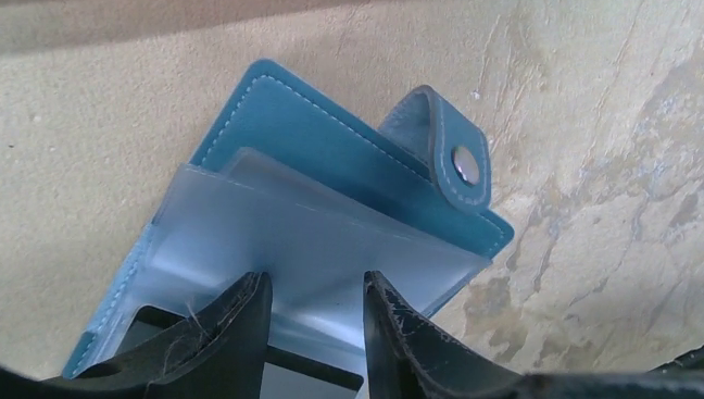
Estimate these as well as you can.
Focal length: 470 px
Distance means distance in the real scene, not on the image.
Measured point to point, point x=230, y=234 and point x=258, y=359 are 3.6 cm apart.
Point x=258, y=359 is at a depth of 12.3 cm.
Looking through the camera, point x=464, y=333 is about 20.6 cm away.
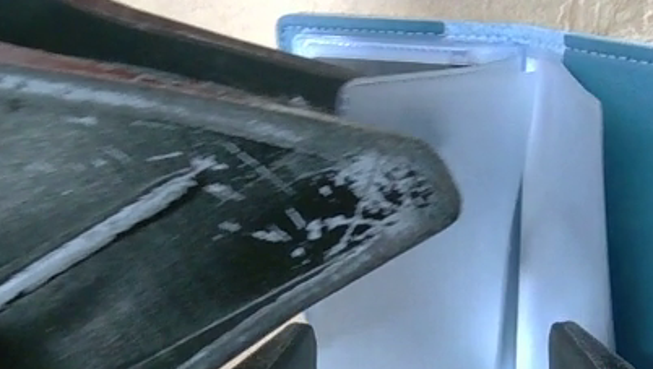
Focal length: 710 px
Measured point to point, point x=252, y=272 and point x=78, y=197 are 2.5 cm apart.
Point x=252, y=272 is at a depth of 10.3 cm.
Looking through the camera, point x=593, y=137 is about 13.9 cm away.
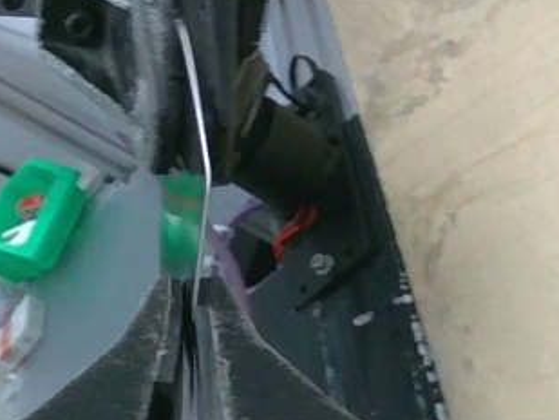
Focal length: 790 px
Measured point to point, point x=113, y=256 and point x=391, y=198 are 39.1 cm apart.
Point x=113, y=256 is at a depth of 79.4 cm.
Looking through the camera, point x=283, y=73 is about 68.0 cm away.
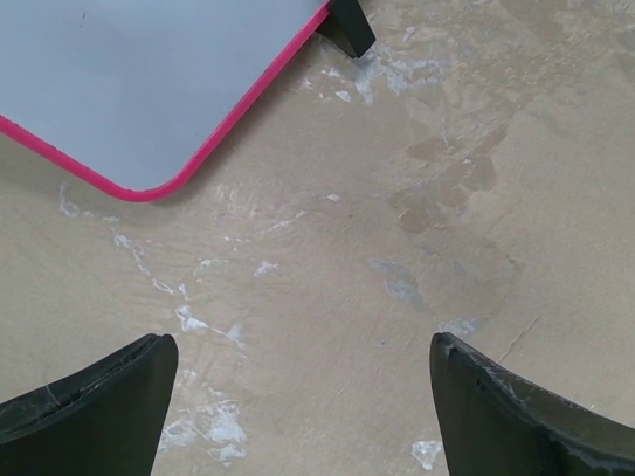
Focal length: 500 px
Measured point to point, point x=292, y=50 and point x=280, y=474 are 21.8 cm apart.
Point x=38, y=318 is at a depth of 26.6 cm.
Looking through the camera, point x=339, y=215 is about 26.5 cm away.
